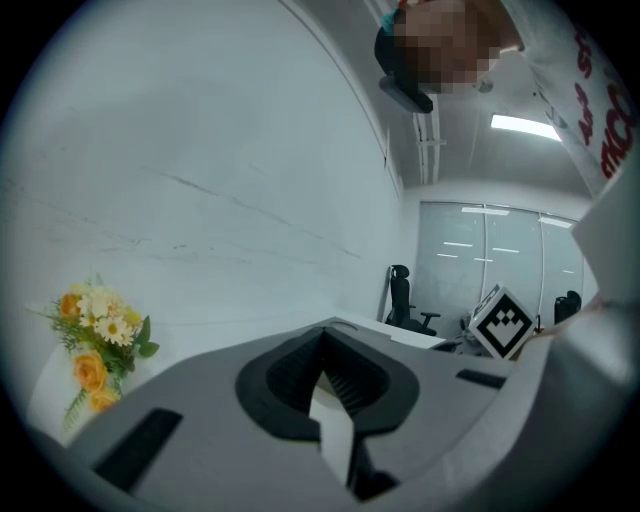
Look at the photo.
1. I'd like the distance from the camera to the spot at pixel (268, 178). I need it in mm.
That's 370 millimetres.
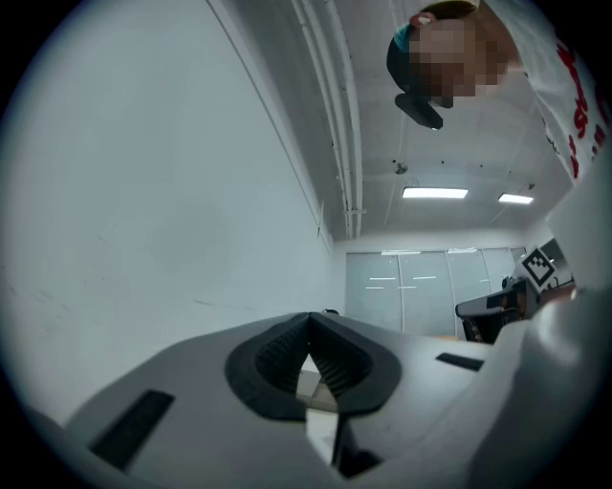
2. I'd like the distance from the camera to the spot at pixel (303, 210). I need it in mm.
That's 1294 millimetres.
